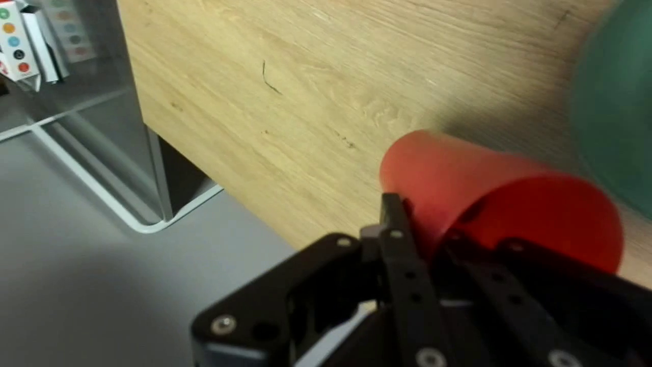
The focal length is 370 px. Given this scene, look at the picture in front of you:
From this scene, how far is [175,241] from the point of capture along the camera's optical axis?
1.066 meters

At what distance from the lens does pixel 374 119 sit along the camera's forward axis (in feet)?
1.204

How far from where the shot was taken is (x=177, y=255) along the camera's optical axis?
1.047m

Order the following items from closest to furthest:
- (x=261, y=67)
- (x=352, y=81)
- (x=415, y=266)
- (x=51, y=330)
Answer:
1. (x=415, y=266)
2. (x=352, y=81)
3. (x=261, y=67)
4. (x=51, y=330)

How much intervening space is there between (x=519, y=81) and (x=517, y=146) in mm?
53

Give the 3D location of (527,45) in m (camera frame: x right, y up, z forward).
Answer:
(0.135, 0.095, 0.254)

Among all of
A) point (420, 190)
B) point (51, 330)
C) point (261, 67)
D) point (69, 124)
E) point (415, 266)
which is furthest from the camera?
point (69, 124)

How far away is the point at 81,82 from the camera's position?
85.3cm

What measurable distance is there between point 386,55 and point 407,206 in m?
0.203

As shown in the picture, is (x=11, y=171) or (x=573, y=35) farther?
(x=11, y=171)

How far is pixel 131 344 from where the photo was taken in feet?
3.019

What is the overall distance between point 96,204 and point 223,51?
2.827 feet

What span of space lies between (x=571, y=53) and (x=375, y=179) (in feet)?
0.702

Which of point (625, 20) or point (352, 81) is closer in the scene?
point (625, 20)

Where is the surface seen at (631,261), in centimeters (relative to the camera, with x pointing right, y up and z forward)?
(23.5, -6.0, 29.1)

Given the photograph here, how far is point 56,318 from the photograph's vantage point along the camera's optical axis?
91.5 cm

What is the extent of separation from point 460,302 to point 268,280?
54mm

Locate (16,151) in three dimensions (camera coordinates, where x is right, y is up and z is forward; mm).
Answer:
(-940, 100, 1126)

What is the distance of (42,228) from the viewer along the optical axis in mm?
1016

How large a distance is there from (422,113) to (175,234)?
93.4cm

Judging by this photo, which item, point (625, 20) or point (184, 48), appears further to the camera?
point (184, 48)

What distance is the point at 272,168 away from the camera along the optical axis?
0.523m

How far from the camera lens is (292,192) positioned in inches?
20.62
